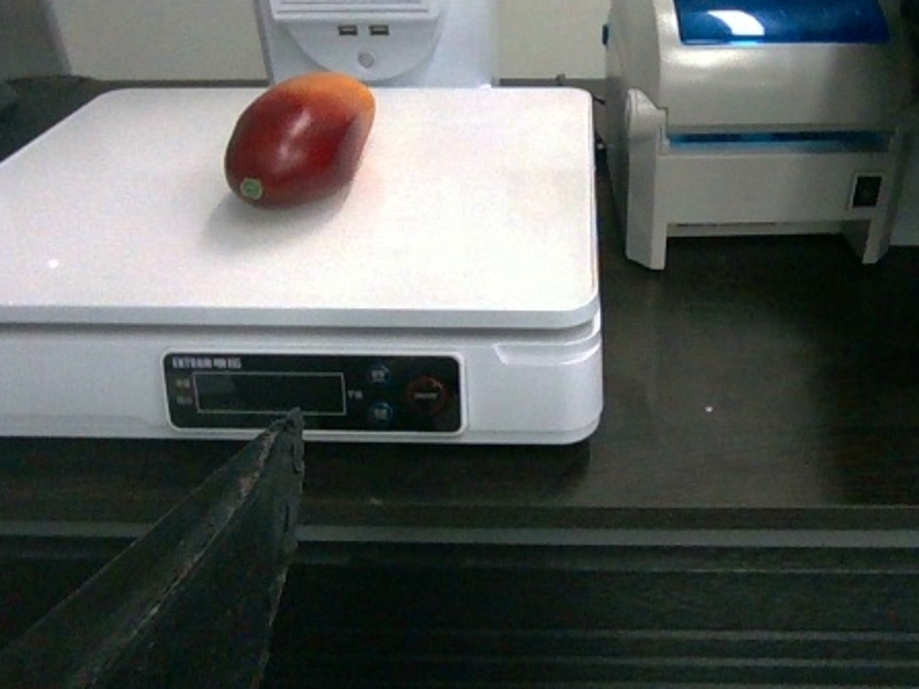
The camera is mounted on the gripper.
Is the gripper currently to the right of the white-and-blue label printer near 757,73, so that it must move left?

no

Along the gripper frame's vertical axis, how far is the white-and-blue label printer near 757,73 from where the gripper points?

down 3.1 inches

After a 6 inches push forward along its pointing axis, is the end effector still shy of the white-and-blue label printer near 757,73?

yes

